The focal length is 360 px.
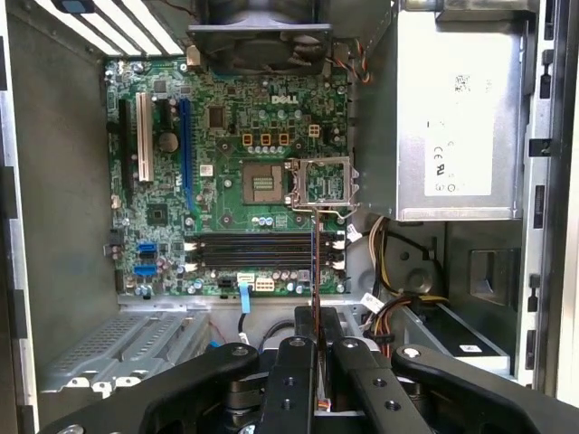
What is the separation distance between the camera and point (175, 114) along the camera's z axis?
359 mm

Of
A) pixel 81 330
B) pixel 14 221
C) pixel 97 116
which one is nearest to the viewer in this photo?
pixel 14 221

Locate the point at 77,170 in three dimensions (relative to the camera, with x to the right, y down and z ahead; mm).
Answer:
(-191, -46, 318)

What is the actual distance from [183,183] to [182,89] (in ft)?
0.312

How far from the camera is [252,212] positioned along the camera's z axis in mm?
372

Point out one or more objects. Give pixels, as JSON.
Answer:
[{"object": "ram", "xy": [314, 262]}]

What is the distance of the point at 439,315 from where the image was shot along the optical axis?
31.8cm

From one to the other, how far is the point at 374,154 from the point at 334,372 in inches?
8.11

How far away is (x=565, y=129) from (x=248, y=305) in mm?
295

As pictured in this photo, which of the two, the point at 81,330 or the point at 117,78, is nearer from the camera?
the point at 81,330

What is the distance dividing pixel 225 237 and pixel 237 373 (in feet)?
0.898

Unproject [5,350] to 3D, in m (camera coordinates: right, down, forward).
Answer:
(-0.176, 0.080, 0.219)

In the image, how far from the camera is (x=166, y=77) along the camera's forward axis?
0.359 m

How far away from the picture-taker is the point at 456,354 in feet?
0.786

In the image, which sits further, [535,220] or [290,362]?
[535,220]

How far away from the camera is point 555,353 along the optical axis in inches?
8.74

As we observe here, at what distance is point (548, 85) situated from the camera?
21.1 centimetres

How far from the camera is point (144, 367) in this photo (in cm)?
26.4
